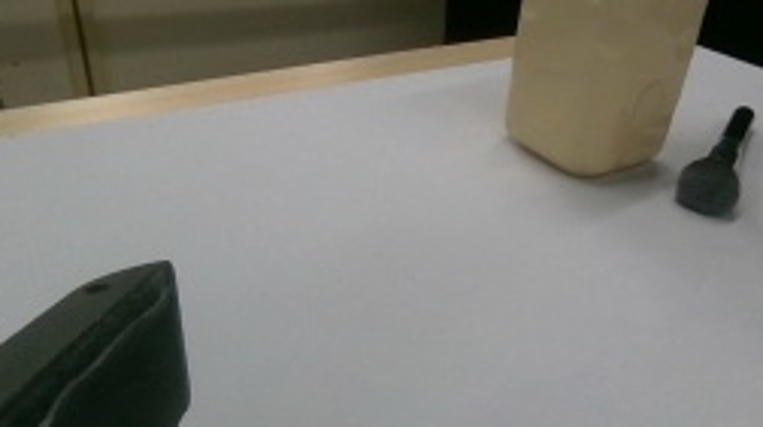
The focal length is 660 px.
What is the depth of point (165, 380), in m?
0.08
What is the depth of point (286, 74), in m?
0.54
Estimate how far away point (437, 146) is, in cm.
40.2
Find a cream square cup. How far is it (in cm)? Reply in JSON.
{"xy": [613, 7], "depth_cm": 32.7}
